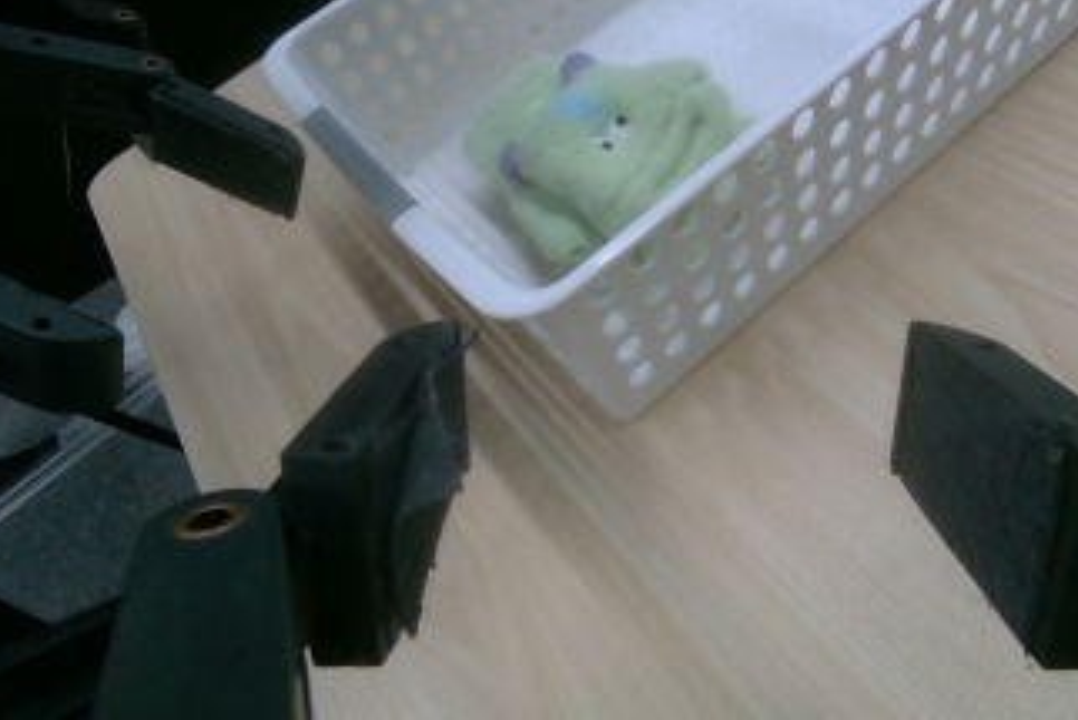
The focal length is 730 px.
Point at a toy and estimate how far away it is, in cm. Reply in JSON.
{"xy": [594, 132], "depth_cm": 26.6}
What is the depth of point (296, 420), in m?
0.291
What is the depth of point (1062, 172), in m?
0.250
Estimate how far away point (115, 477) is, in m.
1.247
